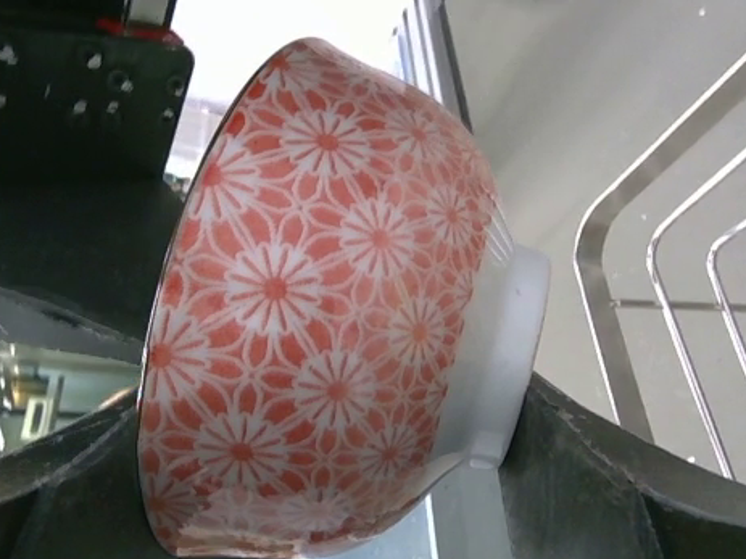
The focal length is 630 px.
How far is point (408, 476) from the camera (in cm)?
10.7
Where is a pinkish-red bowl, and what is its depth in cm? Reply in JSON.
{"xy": [323, 310], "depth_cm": 9.4}
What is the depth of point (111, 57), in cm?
13.8
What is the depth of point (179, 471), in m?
0.097
